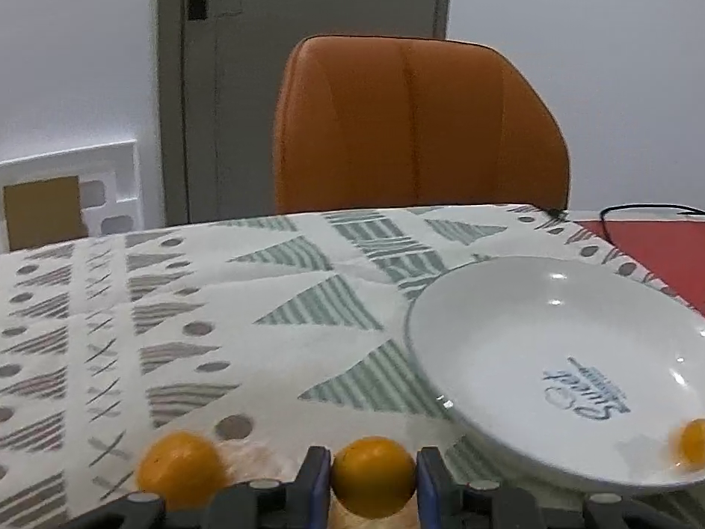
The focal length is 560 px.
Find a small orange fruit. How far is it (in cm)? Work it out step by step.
Position in the image: (374, 468)
Edge pixels: (373, 436), (373, 518)
Size in pixels = 518 − 436 = 82 px
Physical size ≈ 2.1 cm
Distance from the camera = focal length × physical size / size in pixels = 560 × 2.1 / 82 = 14.3 cm
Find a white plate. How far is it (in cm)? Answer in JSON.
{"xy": [570, 364], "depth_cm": 32.5}
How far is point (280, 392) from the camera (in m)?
0.283
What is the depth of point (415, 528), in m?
0.203
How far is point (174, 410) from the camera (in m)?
0.262
